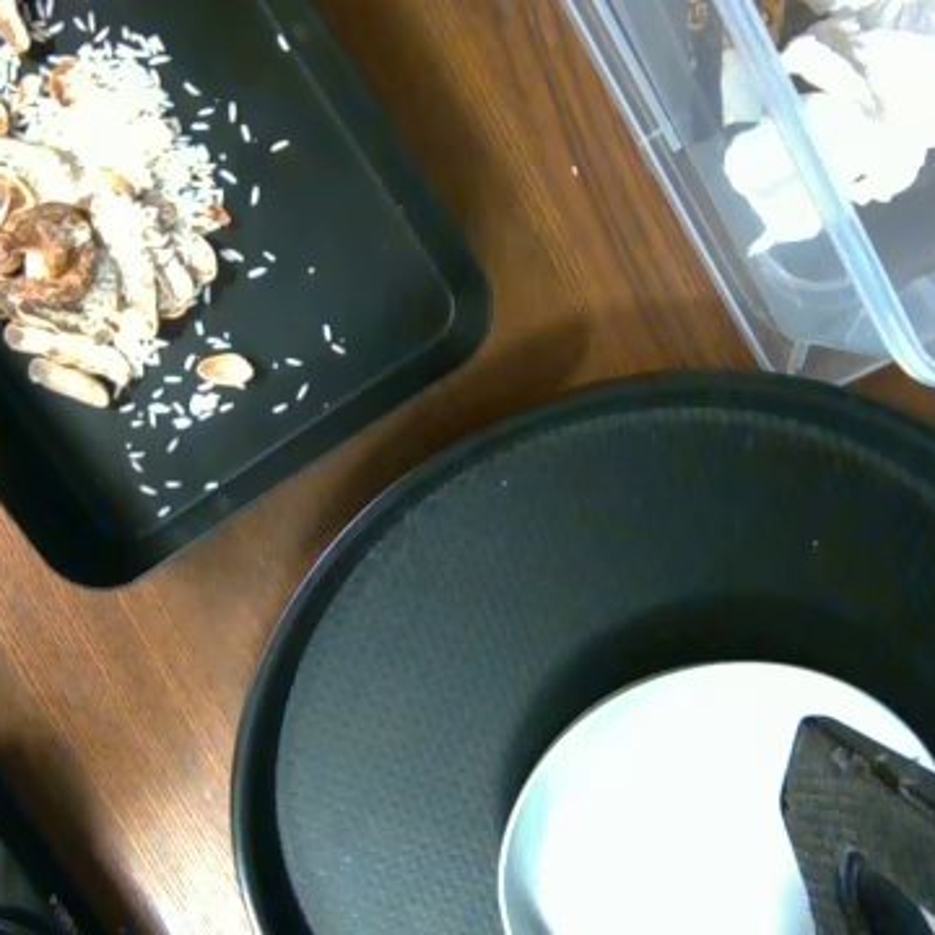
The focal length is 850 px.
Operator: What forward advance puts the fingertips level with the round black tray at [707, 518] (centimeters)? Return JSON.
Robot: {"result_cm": 22.5}
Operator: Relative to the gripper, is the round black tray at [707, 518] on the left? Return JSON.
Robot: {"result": false}
